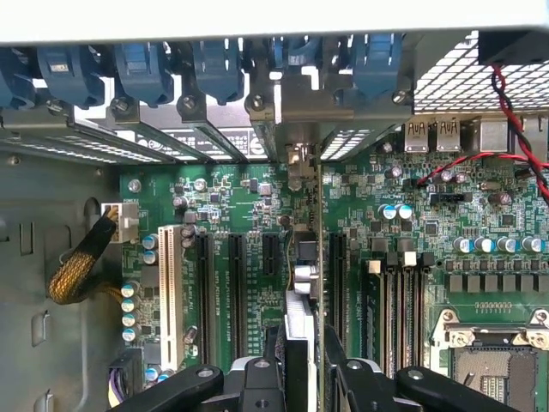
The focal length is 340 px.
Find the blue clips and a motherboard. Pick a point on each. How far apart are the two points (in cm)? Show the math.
Blue clips: at (214, 68), depth ≈ 8.5 cm
Motherboard: at (429, 224), depth ≈ 20.5 cm
Gap in the image plane ≈ 11.9 cm
Depth gap = 20.5 − 8.5 = 12.0 cm
Straight-line distance = √(gap in the image plane² + depth gap²) = √(11.9² + 12.0²) = 16.9 cm
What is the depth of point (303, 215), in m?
0.209
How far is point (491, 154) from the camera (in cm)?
15.1
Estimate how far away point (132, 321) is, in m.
0.207
